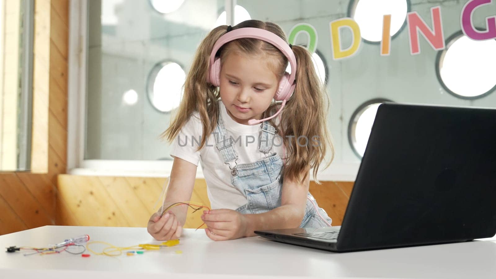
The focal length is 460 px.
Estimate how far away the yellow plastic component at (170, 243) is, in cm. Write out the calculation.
Edge pixels: (161, 244), (179, 242)
True size: about 2.8 cm
Size in the image = sqrt((179 - 161)^2 + (244 - 242)^2) = 18 px
Distance from the camera = focal length * true size / size in the image = 460 * 2.8 / 18 = 71.6 cm
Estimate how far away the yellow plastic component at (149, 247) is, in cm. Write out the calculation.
Edge pixels: (139, 246), (160, 246)
True size: about 3.0 cm
Size in the image = 160 - 139 = 21 px
Distance from the camera = focal length * true size / size in the image = 460 * 3.0 / 21 = 65.7 cm
